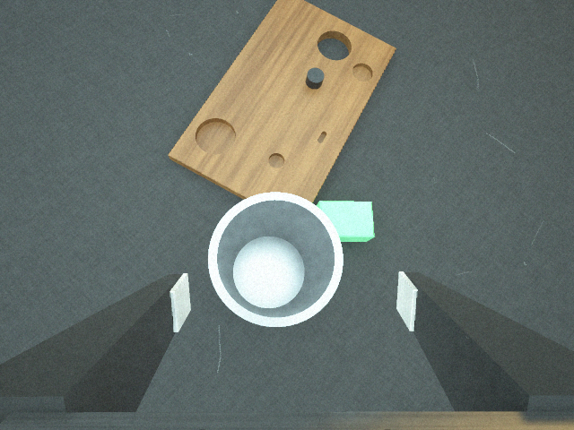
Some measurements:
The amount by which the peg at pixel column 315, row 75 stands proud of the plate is 0.9cm.
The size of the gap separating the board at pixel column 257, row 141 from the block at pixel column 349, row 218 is 0.3cm.
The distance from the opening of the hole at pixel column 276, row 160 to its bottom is 0.4cm.
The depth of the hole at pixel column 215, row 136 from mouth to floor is 0.6cm.
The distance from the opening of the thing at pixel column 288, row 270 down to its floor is 7.6cm.
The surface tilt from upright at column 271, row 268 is 90°.
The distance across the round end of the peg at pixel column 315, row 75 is 1.4cm.
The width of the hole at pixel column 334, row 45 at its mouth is 2.9cm.
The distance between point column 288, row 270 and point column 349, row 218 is 5.6cm.
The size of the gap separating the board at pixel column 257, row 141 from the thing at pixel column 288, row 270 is 0.7cm.
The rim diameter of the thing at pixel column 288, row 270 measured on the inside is 5.8cm.
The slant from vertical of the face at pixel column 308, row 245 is 4°.
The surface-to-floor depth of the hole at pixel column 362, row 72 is 0.4cm.
